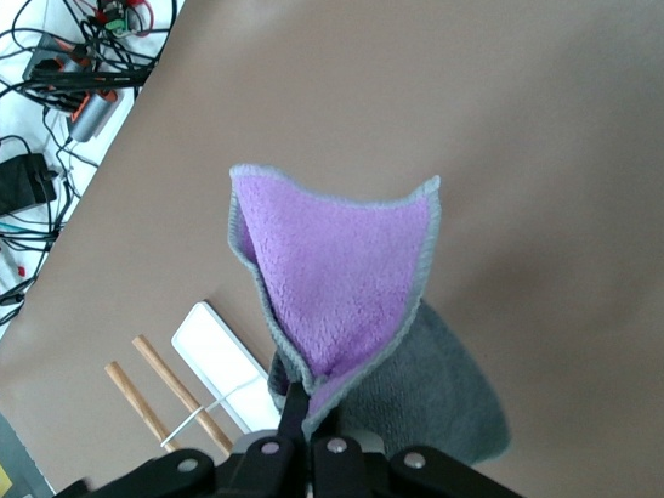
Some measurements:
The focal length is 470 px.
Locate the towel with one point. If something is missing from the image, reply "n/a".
(333, 269)
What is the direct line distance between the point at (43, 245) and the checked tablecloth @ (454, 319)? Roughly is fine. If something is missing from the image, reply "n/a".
n/a
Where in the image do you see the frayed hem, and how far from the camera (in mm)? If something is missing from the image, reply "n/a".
n/a
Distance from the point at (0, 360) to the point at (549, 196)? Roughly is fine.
about 1096 millimetres
